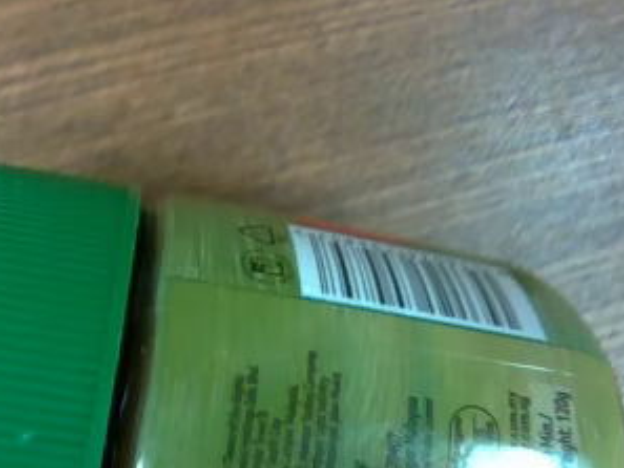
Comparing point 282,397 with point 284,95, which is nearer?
point 282,397

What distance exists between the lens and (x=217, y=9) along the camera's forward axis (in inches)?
5.09

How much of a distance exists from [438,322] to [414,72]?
74mm

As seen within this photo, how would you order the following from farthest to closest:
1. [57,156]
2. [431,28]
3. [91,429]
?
[431,28] → [57,156] → [91,429]

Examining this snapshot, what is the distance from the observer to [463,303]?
8.5 centimetres

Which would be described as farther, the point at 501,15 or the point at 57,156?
the point at 501,15

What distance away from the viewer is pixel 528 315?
88mm

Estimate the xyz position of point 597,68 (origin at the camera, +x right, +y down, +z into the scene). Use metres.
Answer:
(0.059, -0.034, 0.152)

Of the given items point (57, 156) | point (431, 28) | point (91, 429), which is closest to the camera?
point (91, 429)

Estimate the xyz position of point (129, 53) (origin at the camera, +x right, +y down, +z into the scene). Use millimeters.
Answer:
(-34, -33, 125)

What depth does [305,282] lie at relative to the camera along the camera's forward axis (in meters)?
0.078

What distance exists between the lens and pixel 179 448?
0.065 metres

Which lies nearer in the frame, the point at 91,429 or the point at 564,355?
the point at 91,429

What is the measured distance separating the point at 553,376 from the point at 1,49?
0.340 ft

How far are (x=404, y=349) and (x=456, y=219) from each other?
72 millimetres

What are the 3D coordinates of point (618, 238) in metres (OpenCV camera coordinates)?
(0.065, 0.001, 0.155)

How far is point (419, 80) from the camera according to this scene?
0.463 feet

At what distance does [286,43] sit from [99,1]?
3.5cm

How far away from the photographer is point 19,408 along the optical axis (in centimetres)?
6.2

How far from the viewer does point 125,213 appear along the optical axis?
8.0 cm

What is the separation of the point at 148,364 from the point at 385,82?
89 mm

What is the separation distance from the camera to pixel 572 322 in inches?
3.58
